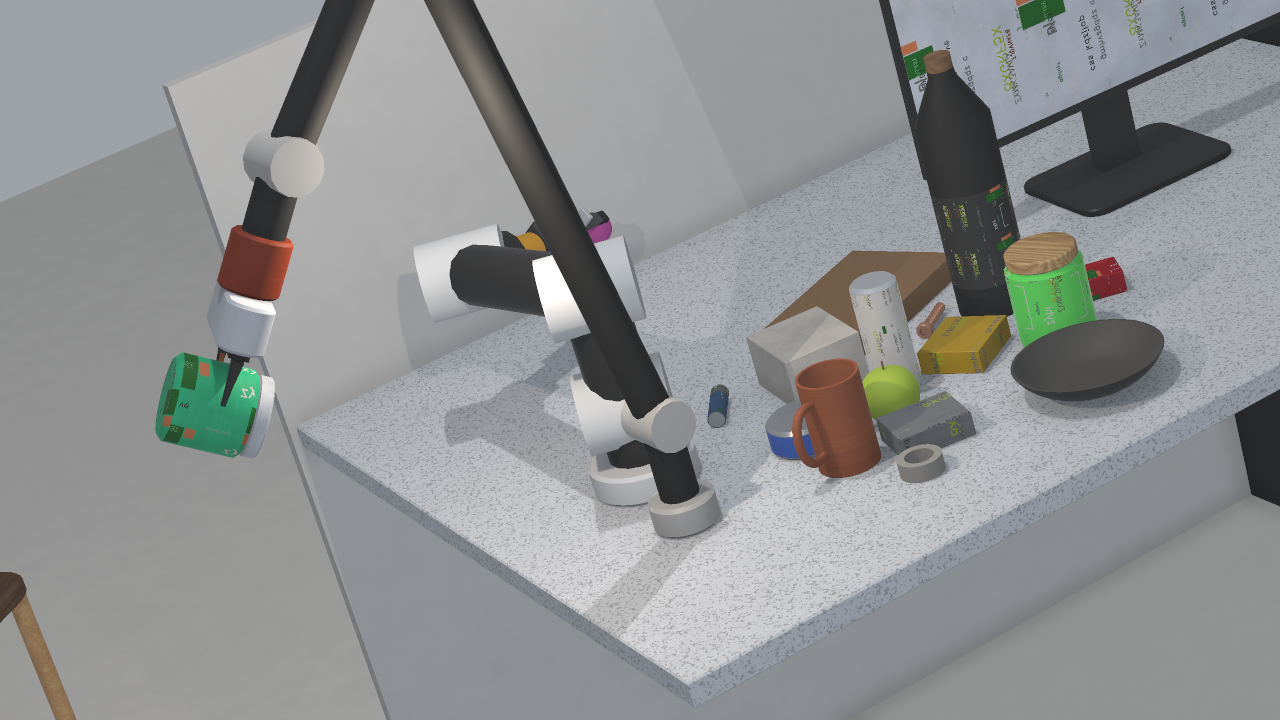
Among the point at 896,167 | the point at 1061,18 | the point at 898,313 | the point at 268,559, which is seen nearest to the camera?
the point at 898,313

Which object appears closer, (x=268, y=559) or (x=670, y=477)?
(x=670, y=477)

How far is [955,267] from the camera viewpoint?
3422mm

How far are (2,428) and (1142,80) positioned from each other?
311.0cm

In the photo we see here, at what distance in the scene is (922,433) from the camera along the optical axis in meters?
3.162

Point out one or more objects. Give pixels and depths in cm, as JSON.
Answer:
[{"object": "battery", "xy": [718, 406], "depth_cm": 336.9}, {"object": "mug", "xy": [835, 419], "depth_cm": 314.5}]

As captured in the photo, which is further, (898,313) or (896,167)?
(896,167)

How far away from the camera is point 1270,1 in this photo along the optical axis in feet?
12.257

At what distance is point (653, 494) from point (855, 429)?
22.4 cm

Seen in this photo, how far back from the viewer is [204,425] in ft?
9.223

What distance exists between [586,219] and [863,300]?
1.455 feet

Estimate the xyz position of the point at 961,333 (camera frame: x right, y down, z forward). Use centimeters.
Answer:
(35.9, -3.0, 335.2)

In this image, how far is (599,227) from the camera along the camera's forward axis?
3.620 m

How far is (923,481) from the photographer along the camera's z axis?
3116 millimetres

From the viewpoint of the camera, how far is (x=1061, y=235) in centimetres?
331.1

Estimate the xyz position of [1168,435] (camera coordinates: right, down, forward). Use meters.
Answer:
(0.544, 0.078, 3.094)

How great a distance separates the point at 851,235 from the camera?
148.35 inches

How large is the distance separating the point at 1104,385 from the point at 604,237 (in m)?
0.745
